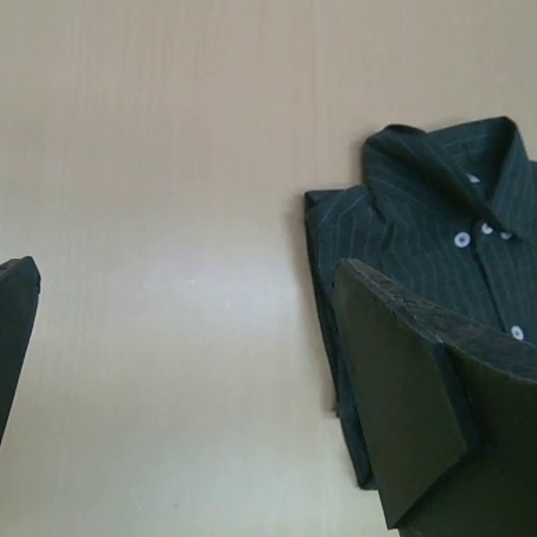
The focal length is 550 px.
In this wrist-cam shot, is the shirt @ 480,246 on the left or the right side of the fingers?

From the hand's current position, the shirt @ 480,246 is to the right.

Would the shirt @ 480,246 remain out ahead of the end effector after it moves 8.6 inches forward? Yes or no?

No

